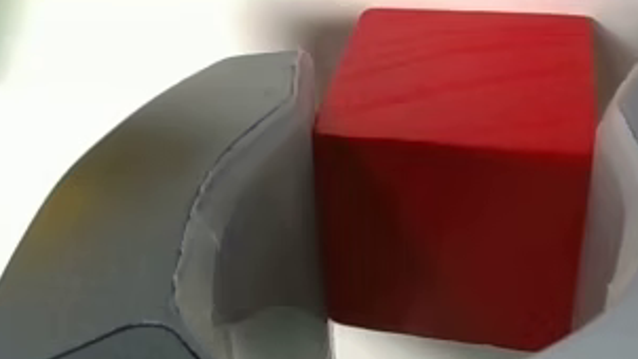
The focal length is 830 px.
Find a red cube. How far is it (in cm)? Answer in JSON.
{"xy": [457, 115], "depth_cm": 11.8}
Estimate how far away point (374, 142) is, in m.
0.115
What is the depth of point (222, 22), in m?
0.160
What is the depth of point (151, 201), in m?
0.093
